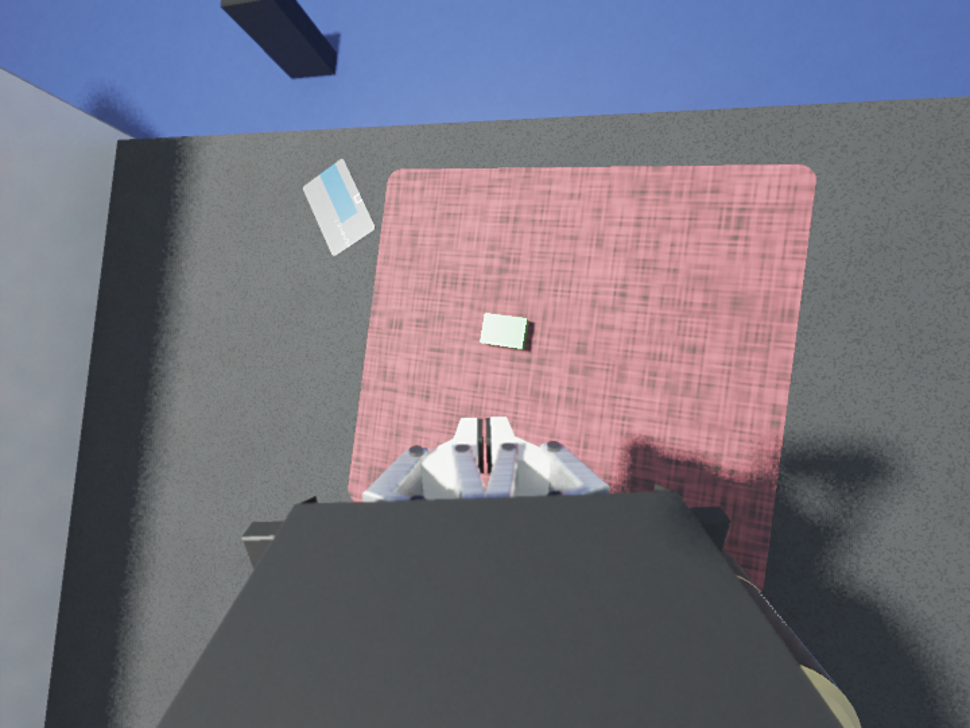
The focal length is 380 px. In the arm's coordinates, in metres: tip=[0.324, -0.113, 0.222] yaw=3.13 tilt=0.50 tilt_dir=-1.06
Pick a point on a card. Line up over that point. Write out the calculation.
Card: at (338, 208)
Going straight down, the gripper lands at: (538, 403)
Offset right in the image ≈ -0.195 m
Offset up in the image ≈ 0.200 m
Image right, in the arm's axes = (cos(yaw), sin(yaw)) = (cos(3.13), sin(3.13)) = (-1.000, 0.012)
Image up, in the arm's axes = (-sin(yaw), cos(yaw)) = (-0.012, -1.000)
Move = offset right · image right + offset up · image up = -0.195 · (-1.000, 0.012) + 0.200 · (-0.012, -1.000) = (0.193, -0.202) m
Goal = tip + move = (0.324, -0.113) + (0.193, -0.202) = (0.517, -0.315) m
Length of the move = √(0.193² + (-0.202)²) = 0.279 m
Lined up already (within 0.02 m)? 0.279 ≥ 0.02, so no
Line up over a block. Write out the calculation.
Block: at (504, 330)
Going straight down, the gripper lands at: (538, 403)
Offset right in the image ≈ -0.025 m
Offset up in the image ≈ 0.063 m
Image right, in the arm's axes = (cos(yaw), sin(yaw)) = (cos(3.13), sin(3.13)) = (-1.000, 0.012)
Image up, in the arm's axes = (-sin(yaw), cos(yaw)) = (-0.012, -1.000)
Move = offset right · image right + offset up · image up = -0.025 · (-1.000, 0.012) + 0.063 · (-0.012, -1.000) = (0.024, -0.063) m
Goal = tip + move = (0.324, -0.113) + (0.024, -0.063) = (0.348, -0.176) m
Length of the move = √(0.024² + (-0.063)²) = 0.067 m
Lined up already (within 0.02 m)? 0.067 ≥ 0.02, so no
